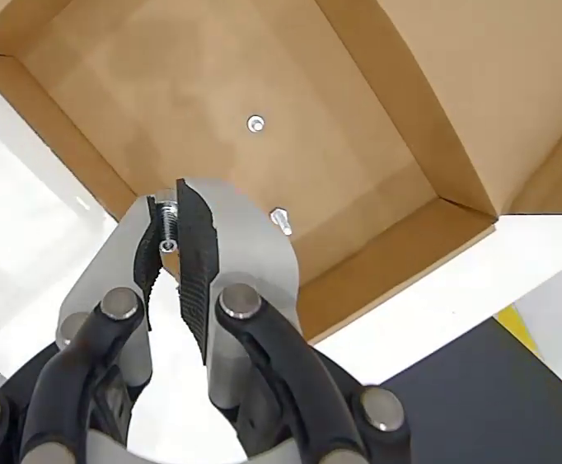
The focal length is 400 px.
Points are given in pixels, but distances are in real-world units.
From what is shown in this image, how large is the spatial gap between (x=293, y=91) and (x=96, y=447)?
0.954ft

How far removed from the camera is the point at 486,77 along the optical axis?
282mm

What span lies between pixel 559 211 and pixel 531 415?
769 mm

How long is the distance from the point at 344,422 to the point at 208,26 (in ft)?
0.939

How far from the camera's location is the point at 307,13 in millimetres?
291

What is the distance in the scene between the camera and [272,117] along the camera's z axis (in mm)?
314

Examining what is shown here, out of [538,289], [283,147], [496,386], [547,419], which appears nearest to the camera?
[283,147]

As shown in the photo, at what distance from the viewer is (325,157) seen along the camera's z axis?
0.334 m

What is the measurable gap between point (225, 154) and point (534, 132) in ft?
0.753

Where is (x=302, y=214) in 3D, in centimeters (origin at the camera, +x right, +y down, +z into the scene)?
(1.5, -1.4, 35.0)

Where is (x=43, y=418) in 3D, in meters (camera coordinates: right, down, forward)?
(-0.039, 0.031, 0.060)

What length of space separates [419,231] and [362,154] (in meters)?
0.077

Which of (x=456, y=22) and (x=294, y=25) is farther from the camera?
(x=294, y=25)

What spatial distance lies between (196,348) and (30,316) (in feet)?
0.538

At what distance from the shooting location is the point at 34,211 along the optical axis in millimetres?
309

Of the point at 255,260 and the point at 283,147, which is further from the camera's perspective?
the point at 283,147

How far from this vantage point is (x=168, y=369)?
0.394m

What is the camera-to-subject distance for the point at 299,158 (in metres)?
0.331

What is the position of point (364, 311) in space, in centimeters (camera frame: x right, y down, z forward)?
(5.9, 5.9, 31.5)

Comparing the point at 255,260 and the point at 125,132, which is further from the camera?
the point at 125,132

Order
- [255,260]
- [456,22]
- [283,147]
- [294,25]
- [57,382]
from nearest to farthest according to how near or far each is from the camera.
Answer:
[57,382]
[255,260]
[456,22]
[294,25]
[283,147]

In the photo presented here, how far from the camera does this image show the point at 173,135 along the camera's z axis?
304 mm

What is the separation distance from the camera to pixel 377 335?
0.407 meters
